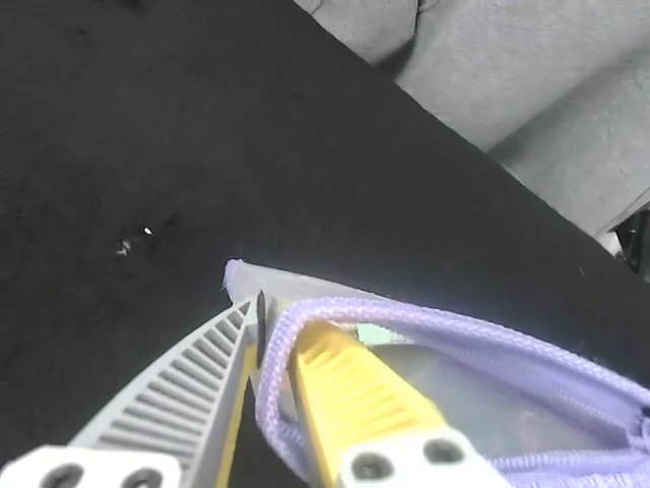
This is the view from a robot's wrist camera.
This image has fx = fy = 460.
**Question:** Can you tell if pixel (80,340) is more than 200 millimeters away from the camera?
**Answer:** yes

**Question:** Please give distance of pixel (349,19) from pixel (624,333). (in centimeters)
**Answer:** 33.6 centimeters

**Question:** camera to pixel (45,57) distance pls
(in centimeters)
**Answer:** 30.2 centimeters

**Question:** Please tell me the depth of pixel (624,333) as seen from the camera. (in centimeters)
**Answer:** 36.0 centimeters

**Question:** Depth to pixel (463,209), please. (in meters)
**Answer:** 0.358 meters

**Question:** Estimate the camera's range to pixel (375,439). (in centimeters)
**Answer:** 8.4 centimeters

